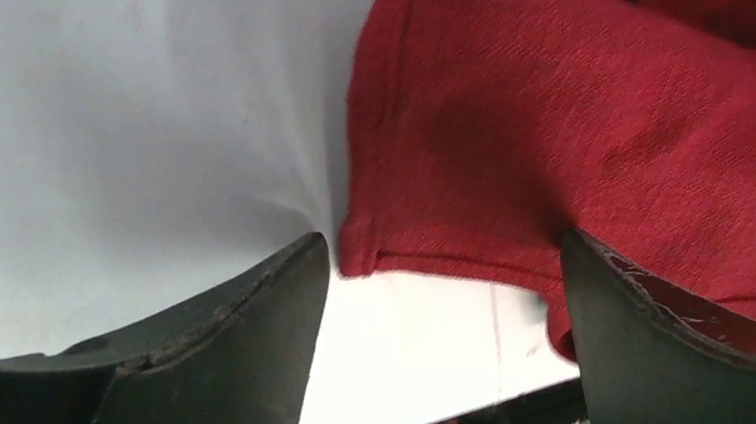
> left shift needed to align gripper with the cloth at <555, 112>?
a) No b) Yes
a)
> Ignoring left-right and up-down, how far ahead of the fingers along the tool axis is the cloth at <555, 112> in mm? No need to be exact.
18 millimetres.
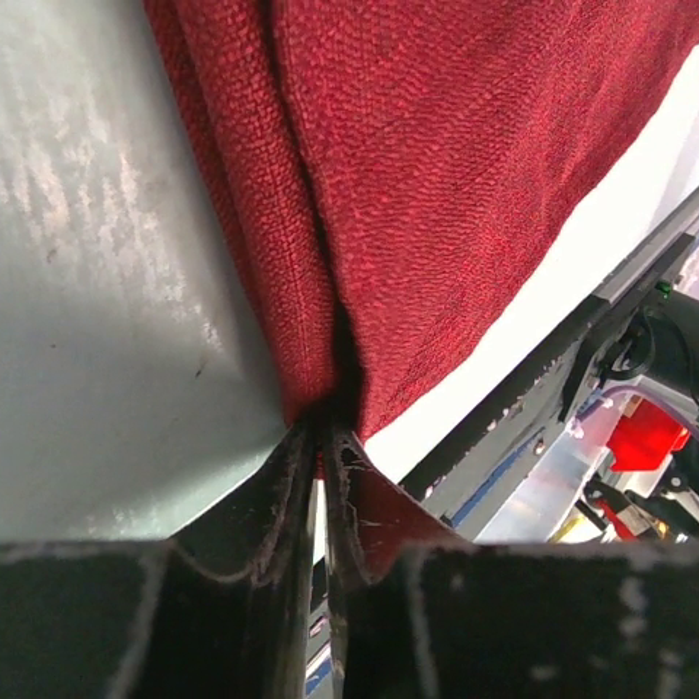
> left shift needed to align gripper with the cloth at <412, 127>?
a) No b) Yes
a)
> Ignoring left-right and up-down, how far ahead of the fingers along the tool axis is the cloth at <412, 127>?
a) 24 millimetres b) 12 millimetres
a)
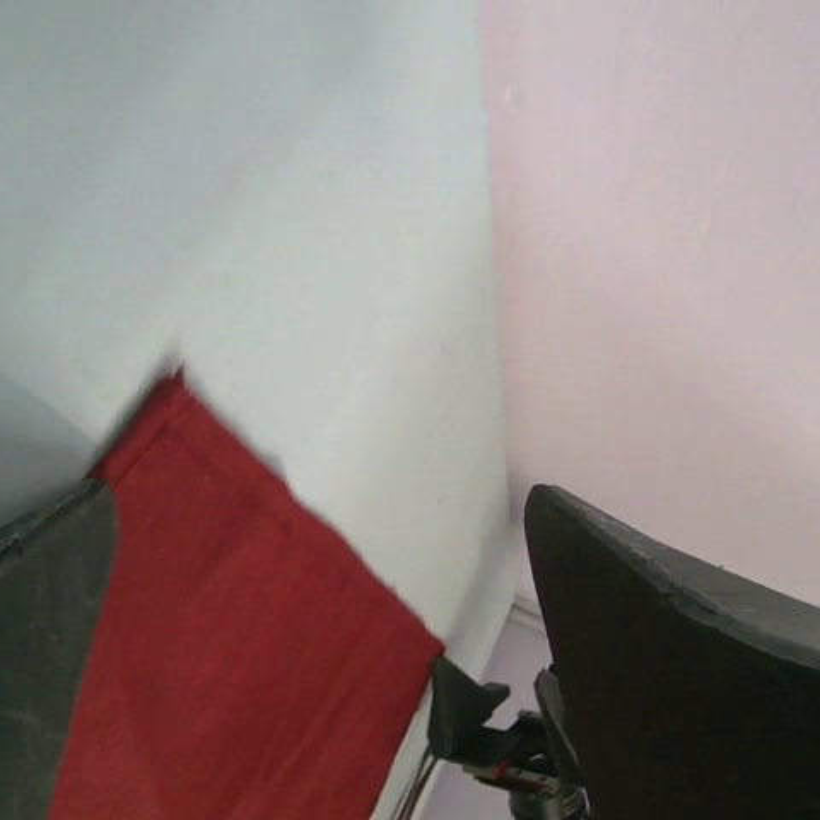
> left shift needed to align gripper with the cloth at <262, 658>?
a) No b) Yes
b)
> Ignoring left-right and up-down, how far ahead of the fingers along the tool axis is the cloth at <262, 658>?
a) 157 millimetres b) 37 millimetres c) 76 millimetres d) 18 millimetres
d)
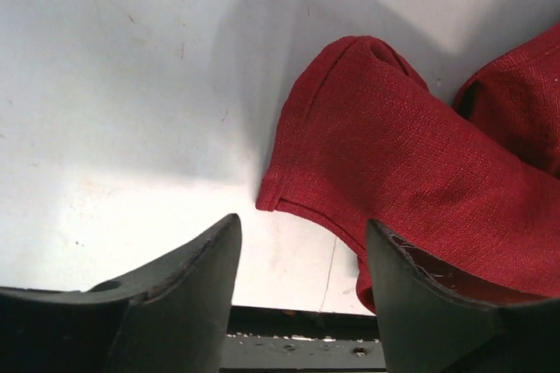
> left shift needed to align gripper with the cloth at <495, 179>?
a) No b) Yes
a)
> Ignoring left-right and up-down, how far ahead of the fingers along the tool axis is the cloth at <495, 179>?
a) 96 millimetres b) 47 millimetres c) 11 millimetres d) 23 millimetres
c)
